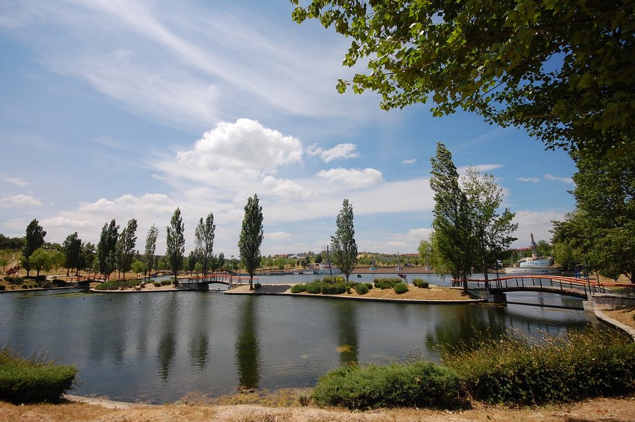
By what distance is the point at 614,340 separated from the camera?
9144mm

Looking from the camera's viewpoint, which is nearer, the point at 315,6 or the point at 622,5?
the point at 622,5

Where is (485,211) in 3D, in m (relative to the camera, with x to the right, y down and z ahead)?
(20.20, 0.08, 37.00)

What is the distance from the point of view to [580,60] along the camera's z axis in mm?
4303

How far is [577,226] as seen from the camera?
24415 millimetres

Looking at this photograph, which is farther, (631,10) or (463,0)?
(463,0)

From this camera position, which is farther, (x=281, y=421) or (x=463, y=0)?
(x=281, y=421)

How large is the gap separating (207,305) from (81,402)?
28477 millimetres

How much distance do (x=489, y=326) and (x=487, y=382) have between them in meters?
15.9

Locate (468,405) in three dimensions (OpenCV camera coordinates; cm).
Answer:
(390, 504, 791)

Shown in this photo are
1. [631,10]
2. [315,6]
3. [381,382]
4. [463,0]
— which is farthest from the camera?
[381,382]

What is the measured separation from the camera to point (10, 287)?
52667 millimetres

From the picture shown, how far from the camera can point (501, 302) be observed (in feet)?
107

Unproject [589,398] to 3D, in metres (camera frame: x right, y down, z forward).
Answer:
(6.65, 4.61, 7.51)

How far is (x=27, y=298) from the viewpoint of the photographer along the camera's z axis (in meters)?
42.0

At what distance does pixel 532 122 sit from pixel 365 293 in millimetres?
34599

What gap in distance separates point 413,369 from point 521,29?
819 centimetres

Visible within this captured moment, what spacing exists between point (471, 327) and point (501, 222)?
20.3 meters

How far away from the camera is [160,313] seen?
1208 inches

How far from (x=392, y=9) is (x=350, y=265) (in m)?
52.3

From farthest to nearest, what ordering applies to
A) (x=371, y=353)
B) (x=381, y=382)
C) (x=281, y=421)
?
(x=371, y=353), (x=381, y=382), (x=281, y=421)

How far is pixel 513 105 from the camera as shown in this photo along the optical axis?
7.03m

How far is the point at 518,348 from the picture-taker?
9191 mm
